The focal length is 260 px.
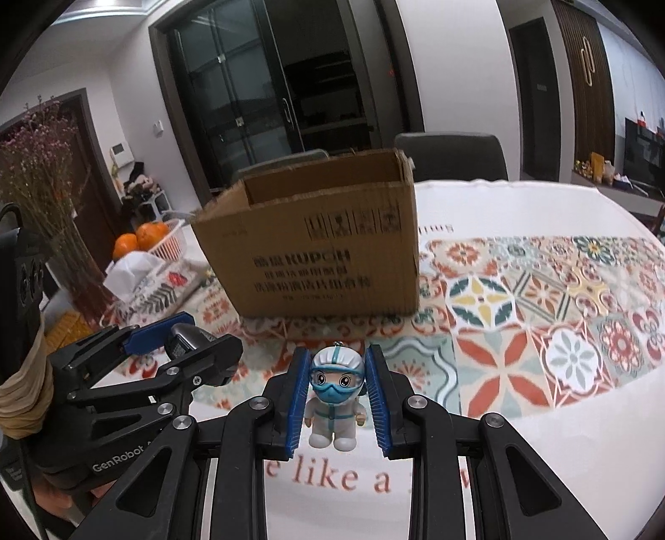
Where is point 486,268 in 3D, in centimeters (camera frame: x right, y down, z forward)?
(20.8, -0.5, 30.9)

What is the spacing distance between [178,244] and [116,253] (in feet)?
0.561

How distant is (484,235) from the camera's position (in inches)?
14.64

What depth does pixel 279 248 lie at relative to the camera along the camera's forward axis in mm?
249

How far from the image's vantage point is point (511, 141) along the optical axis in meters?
1.099

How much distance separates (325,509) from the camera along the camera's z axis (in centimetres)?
13.1

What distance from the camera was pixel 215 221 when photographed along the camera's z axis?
242 mm

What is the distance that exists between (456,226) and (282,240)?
316mm

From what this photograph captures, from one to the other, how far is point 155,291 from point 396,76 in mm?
1563

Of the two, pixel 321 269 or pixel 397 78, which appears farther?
pixel 397 78

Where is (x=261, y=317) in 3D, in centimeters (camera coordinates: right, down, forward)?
(-9.4, 6.3, 33.1)

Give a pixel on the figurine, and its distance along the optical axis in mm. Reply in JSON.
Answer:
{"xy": [335, 401], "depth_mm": 101}

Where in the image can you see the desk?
(564,439)

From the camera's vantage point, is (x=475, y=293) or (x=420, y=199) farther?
(x=420, y=199)

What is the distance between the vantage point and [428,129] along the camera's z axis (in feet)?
3.901

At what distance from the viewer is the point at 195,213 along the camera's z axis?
1.748 metres

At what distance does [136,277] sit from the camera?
355 millimetres

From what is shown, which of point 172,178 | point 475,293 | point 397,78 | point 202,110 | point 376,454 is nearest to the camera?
point 376,454

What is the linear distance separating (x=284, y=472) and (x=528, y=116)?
390.0 centimetres
